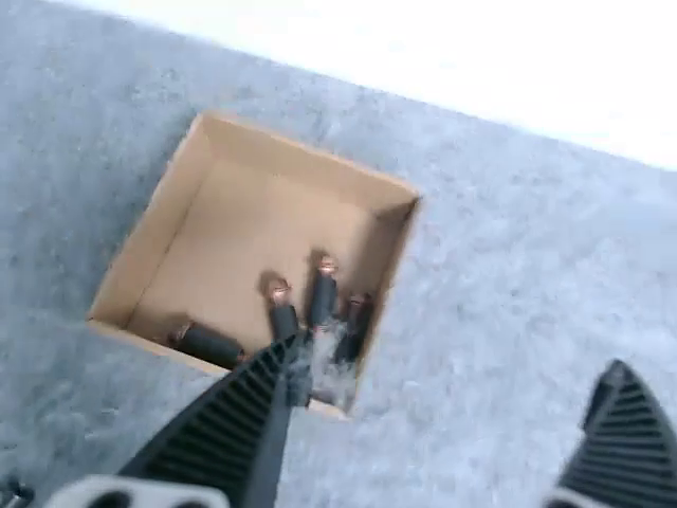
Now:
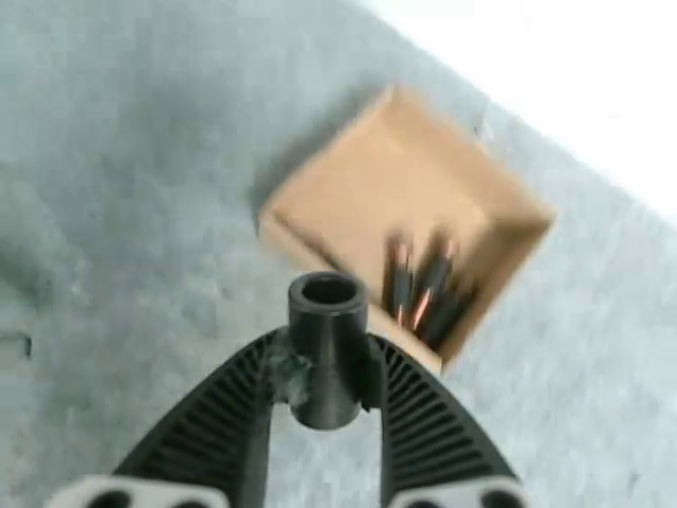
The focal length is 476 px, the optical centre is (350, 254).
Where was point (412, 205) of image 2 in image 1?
[274, 232]
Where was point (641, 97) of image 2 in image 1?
[471, 25]
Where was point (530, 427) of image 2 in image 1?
[479, 424]
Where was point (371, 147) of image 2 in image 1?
[208, 185]
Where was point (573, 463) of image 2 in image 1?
[539, 444]
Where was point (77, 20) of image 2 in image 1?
out of view
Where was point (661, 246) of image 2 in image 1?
[559, 170]
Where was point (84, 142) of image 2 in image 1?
out of view
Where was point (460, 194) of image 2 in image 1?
[324, 199]
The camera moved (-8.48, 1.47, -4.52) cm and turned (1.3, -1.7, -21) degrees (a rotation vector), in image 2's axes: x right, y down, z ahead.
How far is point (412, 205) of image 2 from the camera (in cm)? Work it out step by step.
Same point in image 1: (274, 232)
Lens distortion: small
Corrected for the turn = (274, 232) rotated by (-1.3, 1.7, 21) degrees = (299, 220)
Shift in x = 299 - 412 = -113 px
Pixels from centre = 299 - 350 = -51 px
Depth = (focal length · move right - pixels from centre · move ahead) / shift = (476 · (-8.48) - (-51) · (-4.52)) / (-113) = (-4036.48 - 230.52) / (-113) = -4267 / (-113) = 37.8 cm
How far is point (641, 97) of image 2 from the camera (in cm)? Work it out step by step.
Same point in image 1: (471, 25)
Lens distortion: small
Corrected for the turn = (471, 25) rotated by (-1.3, 1.7, 21) degrees = (557, 97)
Shift in x = 557 - 641 = -84 px
Pixels from centre = 557 - 350 = 207 px
Depth = (focal length · move right - pixels from centre · move ahead) / shift = (476 · (-8.48) - 207 · (-4.52)) / (-84) = (-4036.48 - (-935.64)) / (-84) = -3100.84 / (-84) = 36.9 cm
